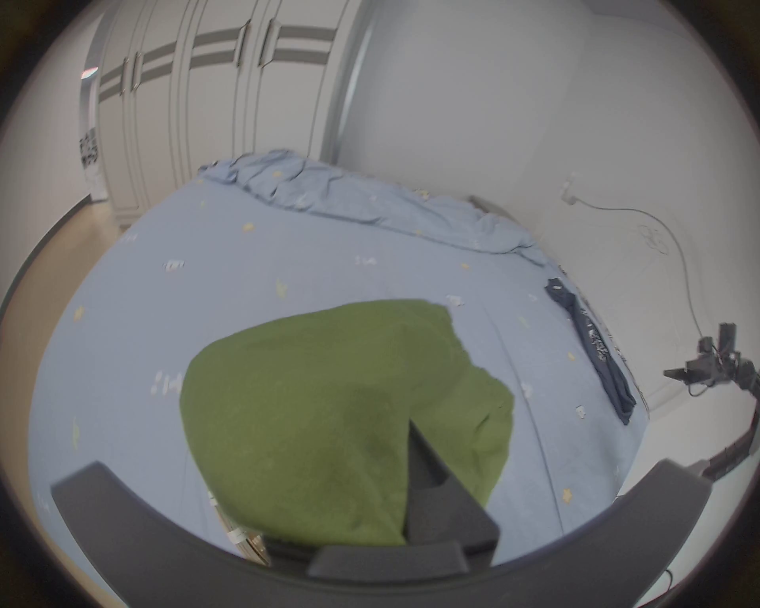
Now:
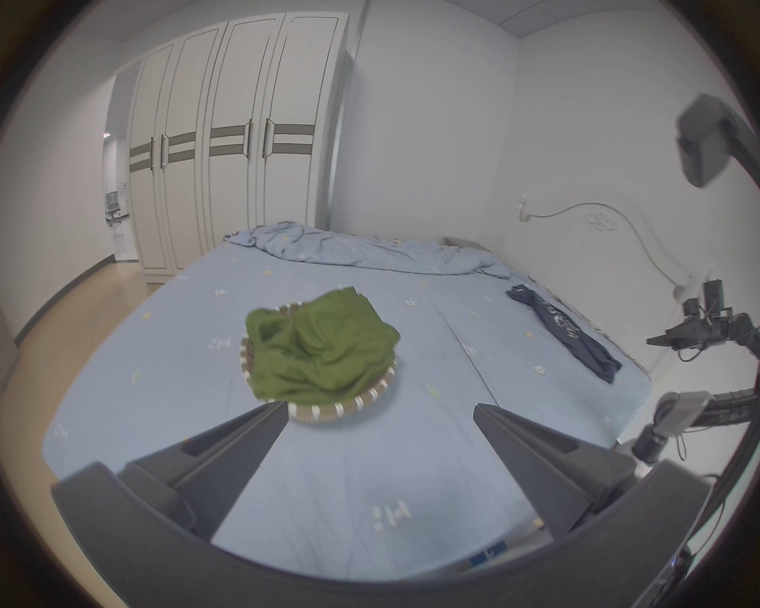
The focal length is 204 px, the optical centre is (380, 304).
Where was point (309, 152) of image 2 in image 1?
[323, 62]
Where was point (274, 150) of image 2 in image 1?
[276, 57]
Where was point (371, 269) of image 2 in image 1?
[397, 232]
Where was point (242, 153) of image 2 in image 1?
[232, 62]
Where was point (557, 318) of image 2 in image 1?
[591, 333]
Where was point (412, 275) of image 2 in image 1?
[449, 249]
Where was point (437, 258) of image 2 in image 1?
[478, 228]
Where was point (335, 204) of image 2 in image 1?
[348, 135]
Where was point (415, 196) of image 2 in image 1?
[447, 141]
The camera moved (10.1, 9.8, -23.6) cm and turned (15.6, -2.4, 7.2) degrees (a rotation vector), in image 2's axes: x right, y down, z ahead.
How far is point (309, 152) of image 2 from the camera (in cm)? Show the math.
Match in image 1: (323, 62)
Lens distortion: too large to triangulate
Estimated depth ~ 101.7 cm
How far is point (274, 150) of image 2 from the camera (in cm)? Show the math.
Match in image 1: (276, 57)
Lens distortion: too large to triangulate
Estimated depth ~ 96.6 cm
